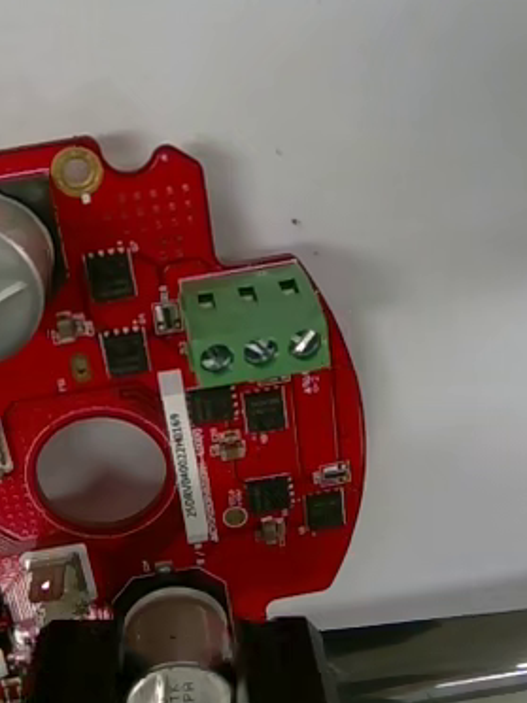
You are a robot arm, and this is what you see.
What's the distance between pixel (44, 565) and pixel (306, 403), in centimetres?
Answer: 4.7 cm
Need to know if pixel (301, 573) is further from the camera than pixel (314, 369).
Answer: Yes
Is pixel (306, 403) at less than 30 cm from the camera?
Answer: Yes
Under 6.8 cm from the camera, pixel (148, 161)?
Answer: No
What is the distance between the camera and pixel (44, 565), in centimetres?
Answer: 11.3 cm
